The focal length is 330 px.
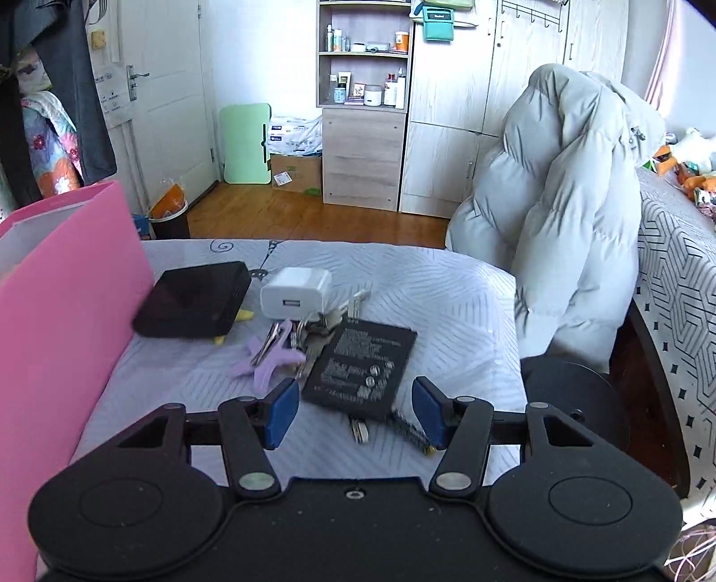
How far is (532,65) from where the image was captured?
109.9 centimetres

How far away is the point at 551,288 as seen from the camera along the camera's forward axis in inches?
19.68

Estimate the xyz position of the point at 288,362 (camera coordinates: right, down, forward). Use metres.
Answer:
(-0.037, 0.028, 0.186)

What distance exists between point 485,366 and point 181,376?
190 mm

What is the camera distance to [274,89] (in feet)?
5.62

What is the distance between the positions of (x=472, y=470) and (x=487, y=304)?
0.20m

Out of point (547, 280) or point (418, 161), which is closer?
point (547, 280)

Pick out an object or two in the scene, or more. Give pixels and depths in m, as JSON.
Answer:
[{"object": "sheet", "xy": [447, 305], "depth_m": 0.238}, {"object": "flat black battery", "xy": [362, 366], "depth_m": 0.182}, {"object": "black flat box", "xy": [193, 300], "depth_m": 0.211}, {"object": "purple clip", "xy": [268, 363], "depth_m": 0.188}, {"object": "white charger", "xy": [295, 293], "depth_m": 0.211}, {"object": "gray puffy coat", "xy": [559, 215], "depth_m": 0.463}]

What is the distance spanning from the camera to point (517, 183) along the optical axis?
64.0 centimetres

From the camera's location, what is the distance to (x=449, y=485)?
5.6cm

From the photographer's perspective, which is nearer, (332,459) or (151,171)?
(332,459)

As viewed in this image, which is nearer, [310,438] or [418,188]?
[310,438]

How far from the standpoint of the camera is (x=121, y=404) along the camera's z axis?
0.556 ft

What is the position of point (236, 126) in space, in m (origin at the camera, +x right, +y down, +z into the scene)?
(-0.794, -1.260, 1.915)

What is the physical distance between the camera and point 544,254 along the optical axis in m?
0.49

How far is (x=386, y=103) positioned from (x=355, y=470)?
1.79 m

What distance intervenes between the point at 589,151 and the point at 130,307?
24.69 inches

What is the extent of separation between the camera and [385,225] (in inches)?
69.08
